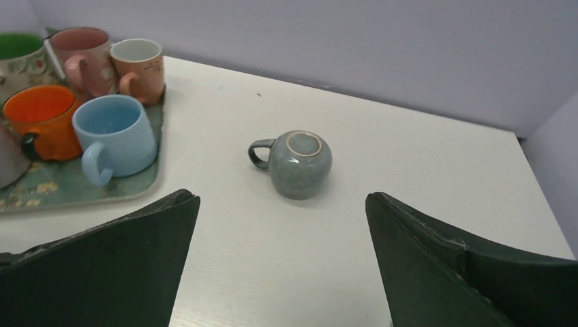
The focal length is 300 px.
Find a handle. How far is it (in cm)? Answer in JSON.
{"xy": [99, 177], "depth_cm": 39.1}
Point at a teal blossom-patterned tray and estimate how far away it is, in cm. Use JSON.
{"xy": [53, 185], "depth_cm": 42.3}
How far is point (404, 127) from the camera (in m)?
0.616
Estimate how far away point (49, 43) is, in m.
0.469
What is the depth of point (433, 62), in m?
0.586
